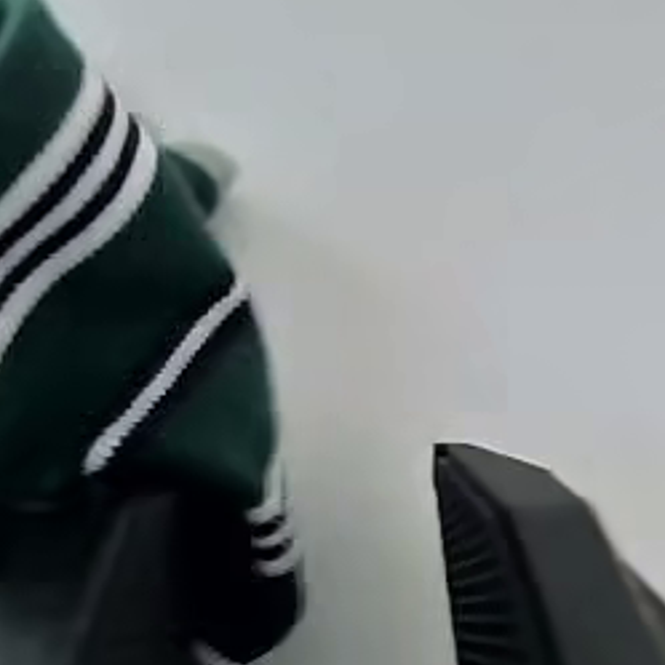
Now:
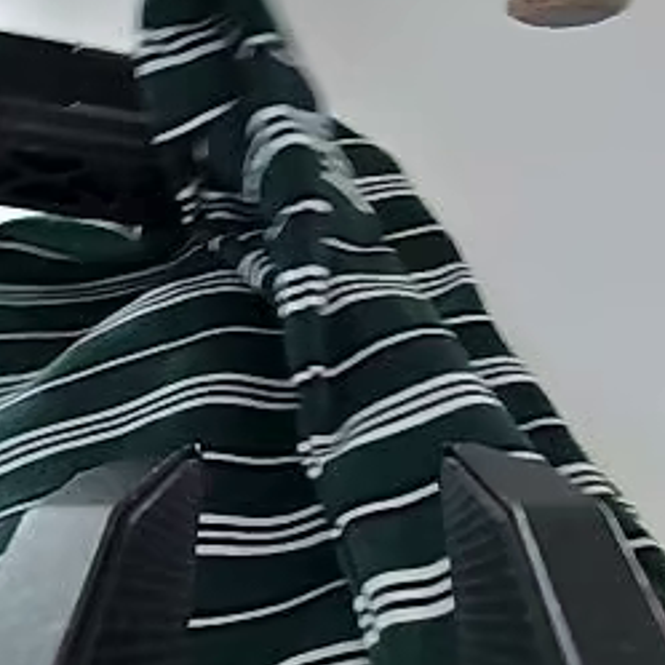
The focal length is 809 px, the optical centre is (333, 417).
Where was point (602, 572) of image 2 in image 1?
on the gripper
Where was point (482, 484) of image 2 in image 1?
on the gripper
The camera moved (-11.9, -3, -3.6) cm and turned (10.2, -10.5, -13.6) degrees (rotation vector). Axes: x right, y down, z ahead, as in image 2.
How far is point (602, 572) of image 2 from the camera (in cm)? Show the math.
Match in image 1: it moves with the camera, so can't triangulate
Depth by eye ≈ 6.8 cm
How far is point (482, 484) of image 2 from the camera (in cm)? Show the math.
Match in image 1: it moves with the camera, so can't triangulate
Depth by eye ≈ 8.3 cm
